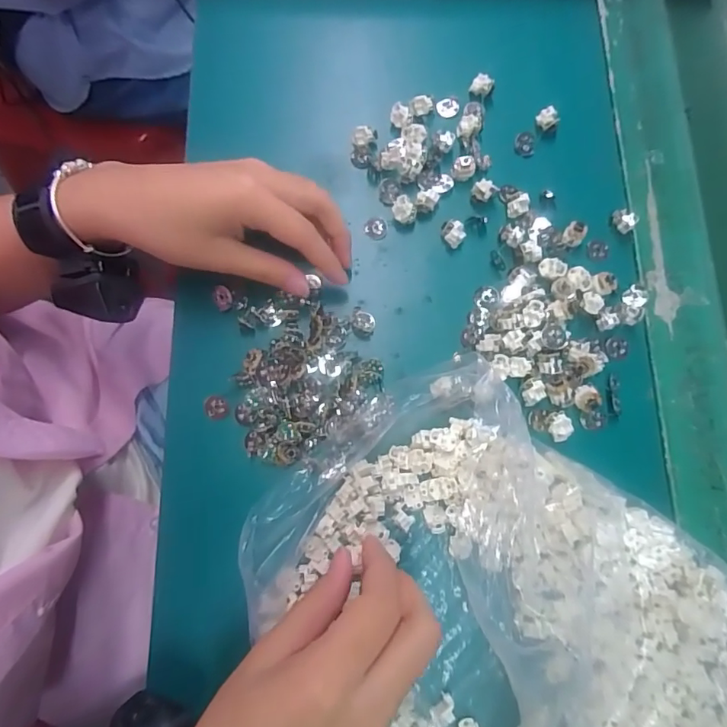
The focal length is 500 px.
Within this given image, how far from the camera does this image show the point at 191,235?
27.2 centimetres

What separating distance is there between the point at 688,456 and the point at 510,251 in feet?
0.547

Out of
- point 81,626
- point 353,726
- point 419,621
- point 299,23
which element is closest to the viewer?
point 353,726

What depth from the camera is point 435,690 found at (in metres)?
0.274

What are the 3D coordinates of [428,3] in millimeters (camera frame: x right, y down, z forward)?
(51, -281, 389)

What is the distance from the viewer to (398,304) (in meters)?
0.329

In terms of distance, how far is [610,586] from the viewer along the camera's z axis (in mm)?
279

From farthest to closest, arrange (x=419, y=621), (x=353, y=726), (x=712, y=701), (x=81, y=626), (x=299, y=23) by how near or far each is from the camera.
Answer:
(x=299, y=23) > (x=81, y=626) > (x=712, y=701) > (x=419, y=621) > (x=353, y=726)

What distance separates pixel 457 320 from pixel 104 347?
1.005 feet

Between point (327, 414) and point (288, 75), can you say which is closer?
point (327, 414)

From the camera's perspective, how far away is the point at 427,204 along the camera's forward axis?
33.4cm

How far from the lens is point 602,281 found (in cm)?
32.2

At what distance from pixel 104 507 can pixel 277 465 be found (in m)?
0.168

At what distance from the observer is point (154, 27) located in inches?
21.22

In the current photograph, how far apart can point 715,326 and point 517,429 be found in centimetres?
15.0

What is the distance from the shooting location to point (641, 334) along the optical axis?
0.324 m

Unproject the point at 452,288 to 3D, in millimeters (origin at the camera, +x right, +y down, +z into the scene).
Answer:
(59, -50, 333)

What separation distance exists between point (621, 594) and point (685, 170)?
0.287 meters

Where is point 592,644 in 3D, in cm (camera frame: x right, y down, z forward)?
(12.5, 15.4, 27.5)

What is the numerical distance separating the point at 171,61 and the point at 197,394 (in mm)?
457

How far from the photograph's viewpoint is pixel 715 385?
0.317 metres

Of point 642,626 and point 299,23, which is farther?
point 299,23

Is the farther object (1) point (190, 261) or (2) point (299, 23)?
(2) point (299, 23)
